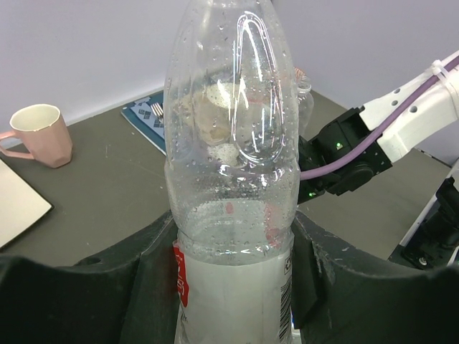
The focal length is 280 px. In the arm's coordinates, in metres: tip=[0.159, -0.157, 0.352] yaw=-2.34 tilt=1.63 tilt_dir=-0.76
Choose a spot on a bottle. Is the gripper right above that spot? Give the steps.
Bottle: at (232, 168)
Going straight down, the gripper lands at: (234, 208)
Gap right in the picture ≈ -0.005 m
Gap up in the picture ≈ -0.024 m (measured in the arm's xy plane; from this camera angle, the point appears above the landing spot)
Picture right, in the arm's axes = (cos(yaw), sin(yaw)) = (cos(-2.34), sin(-2.34)) = (-0.696, -0.718)
Picture up, in the arm's axes = (-sin(yaw), cos(yaw)) = (0.718, -0.696)
Move = gap right × picture right + gap up × picture up = -0.005 × (-0.696, -0.718) + (-0.024) × (0.718, -0.696) = (-0.014, 0.020) m
New position = tip + move = (0.159, -0.157) + (-0.014, 0.020) = (0.145, -0.137) m
Distance to move = √((-0.014)² + 0.020²) = 0.024 m
Lined up (within 0.02 m)? 0.024 ≥ 0.02, so no
